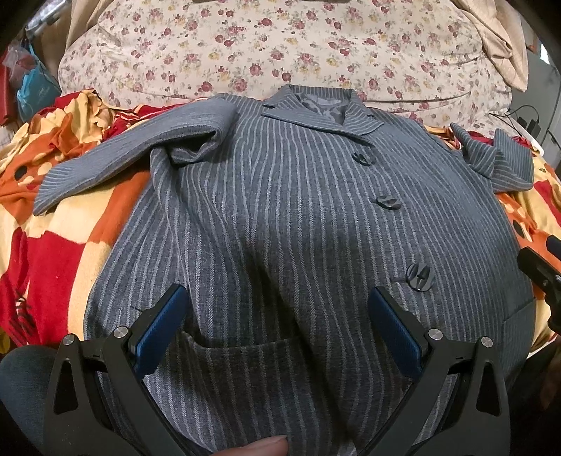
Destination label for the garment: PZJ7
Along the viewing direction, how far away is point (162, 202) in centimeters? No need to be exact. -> About 13 cm
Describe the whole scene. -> A dark grey pinstriped garment with a collar, buttons and long sleeves lies spread over a colorful red, orange and cream cloth. Behind it is a pale fabric with a reddish floral print. Black gripper parts with blue-grey pads reach in from the bottom of the view.
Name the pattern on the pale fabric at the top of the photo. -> Small reddish flowers
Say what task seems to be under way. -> A garment seems to be getting spread out or handled, perhaps for folding.
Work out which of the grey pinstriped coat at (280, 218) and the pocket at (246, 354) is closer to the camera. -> The pocket
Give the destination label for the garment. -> PZJ7
